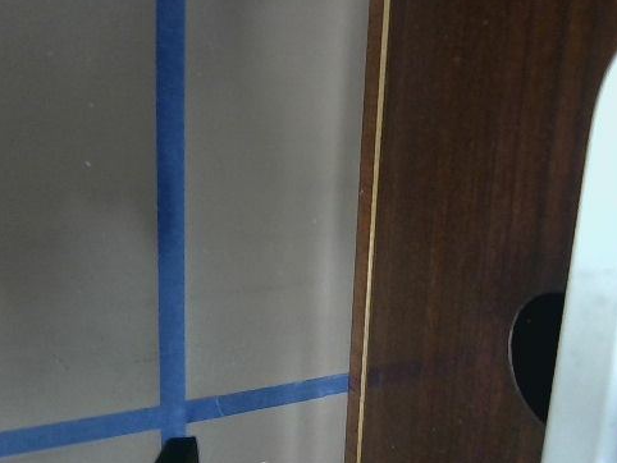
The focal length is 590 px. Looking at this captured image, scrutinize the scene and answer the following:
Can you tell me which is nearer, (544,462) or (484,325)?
(544,462)

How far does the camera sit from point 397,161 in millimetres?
223

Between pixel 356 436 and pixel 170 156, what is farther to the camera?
pixel 356 436

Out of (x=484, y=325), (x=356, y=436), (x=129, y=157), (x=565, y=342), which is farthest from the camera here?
(x=356, y=436)

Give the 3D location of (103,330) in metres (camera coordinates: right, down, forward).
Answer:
(-0.075, 0.036, 0.221)

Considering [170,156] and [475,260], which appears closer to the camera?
[475,260]

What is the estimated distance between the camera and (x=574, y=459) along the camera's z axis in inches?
4.30

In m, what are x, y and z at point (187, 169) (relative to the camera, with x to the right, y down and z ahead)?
(-0.045, -0.023, 0.221)

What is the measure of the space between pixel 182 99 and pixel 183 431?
0.132 meters

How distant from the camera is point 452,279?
199mm

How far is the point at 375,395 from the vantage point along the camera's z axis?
0.250 m

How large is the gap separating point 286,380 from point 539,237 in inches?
5.36

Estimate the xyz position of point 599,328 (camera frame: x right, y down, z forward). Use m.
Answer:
(0.051, 0.017, 0.103)

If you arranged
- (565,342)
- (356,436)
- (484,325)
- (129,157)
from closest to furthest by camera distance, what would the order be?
(565,342)
(484,325)
(129,157)
(356,436)

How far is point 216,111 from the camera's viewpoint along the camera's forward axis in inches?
8.71

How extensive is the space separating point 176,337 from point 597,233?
0.171 meters

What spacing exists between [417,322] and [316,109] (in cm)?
9.3

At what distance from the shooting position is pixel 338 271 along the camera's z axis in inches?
10.15

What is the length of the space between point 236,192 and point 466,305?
9.7cm

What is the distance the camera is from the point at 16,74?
19.2cm

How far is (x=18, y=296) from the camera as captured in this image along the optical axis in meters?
0.207

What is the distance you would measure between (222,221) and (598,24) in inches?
5.70

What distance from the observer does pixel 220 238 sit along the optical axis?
0.763 ft
